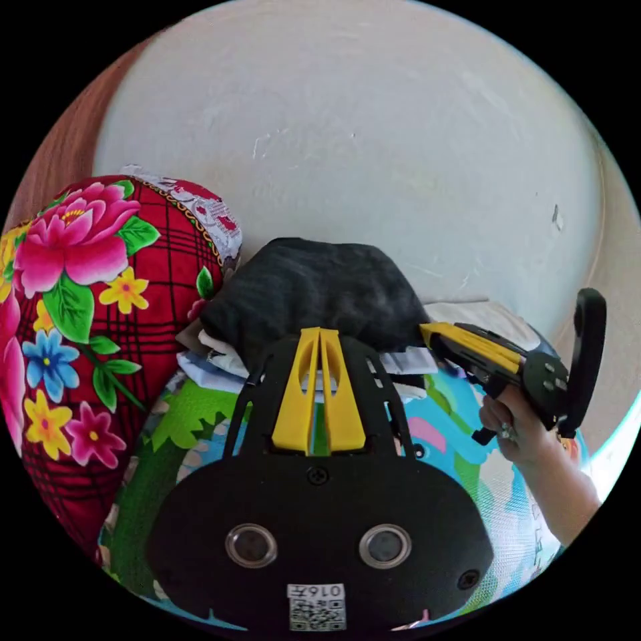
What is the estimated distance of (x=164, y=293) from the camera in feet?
0.56

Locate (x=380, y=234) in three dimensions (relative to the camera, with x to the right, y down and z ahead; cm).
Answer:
(13.7, -22.3, 41.3)

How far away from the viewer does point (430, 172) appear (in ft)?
1.03

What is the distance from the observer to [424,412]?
226mm

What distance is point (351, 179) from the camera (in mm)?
337

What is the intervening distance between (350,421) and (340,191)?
44.2cm

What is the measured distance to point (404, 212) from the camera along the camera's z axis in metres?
0.38

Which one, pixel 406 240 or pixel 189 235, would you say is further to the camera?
pixel 406 240

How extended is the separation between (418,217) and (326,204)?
0.753 ft

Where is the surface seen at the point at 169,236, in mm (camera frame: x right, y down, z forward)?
(-201, -118, 179)

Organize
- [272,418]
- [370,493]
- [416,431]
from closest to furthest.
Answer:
[370,493], [272,418], [416,431]

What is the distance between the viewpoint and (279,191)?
0.35m

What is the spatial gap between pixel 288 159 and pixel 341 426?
47.0 cm

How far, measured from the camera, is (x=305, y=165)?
31.5cm

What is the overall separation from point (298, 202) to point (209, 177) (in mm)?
226

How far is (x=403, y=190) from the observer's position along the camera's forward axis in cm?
34.7

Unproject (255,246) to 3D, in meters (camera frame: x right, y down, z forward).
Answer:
(-0.163, -0.193, 0.410)

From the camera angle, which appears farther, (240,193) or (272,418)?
(240,193)

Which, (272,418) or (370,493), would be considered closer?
(370,493)

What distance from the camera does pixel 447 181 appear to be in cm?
32.2

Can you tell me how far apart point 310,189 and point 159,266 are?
336 mm

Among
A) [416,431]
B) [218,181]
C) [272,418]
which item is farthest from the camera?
[218,181]

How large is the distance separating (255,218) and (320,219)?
15.2cm
